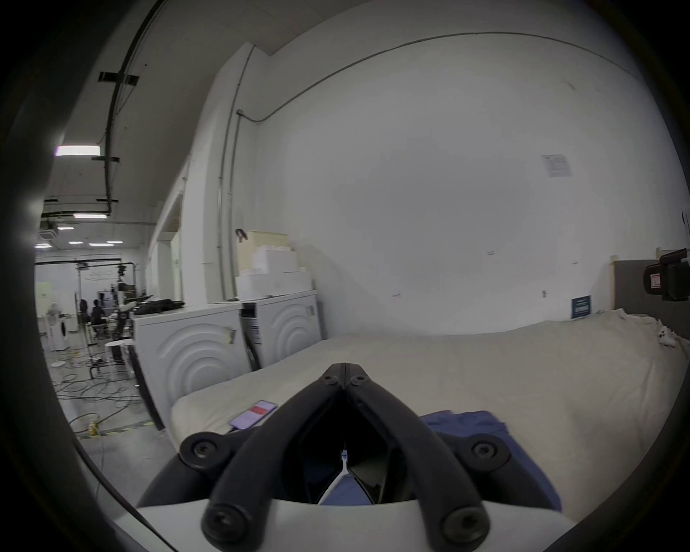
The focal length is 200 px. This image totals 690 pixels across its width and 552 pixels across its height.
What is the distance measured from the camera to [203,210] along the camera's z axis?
5.049 feet

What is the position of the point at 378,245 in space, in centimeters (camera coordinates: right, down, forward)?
(22.4, -21.2, 136.9)

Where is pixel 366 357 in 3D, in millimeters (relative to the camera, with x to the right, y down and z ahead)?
(99, 391, 933)

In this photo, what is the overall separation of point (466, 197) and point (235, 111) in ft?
9.086

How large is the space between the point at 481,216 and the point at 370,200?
751mm

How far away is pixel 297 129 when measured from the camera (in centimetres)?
171.7

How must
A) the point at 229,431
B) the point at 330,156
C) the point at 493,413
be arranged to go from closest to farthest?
the point at 493,413 < the point at 229,431 < the point at 330,156

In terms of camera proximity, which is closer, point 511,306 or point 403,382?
point 403,382

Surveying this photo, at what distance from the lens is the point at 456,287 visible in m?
1.118

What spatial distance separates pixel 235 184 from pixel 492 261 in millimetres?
2395

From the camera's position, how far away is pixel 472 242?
3.468 ft

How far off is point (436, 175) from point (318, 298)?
4.206 feet

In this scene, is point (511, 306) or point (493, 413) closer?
point (493, 413)

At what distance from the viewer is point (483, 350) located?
29.70 inches

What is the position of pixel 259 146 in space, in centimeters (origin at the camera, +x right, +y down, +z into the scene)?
(-105.7, -159.9, 202.6)

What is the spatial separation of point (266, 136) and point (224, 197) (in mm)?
969

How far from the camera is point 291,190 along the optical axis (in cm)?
176.3

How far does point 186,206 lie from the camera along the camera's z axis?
181.6cm

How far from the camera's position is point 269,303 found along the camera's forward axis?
44.21 inches

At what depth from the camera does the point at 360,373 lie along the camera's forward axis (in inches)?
3.76

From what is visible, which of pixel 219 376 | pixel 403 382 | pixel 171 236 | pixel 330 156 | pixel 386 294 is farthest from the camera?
pixel 171 236

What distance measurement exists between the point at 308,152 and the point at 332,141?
26.6cm

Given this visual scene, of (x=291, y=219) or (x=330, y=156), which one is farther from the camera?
(x=291, y=219)
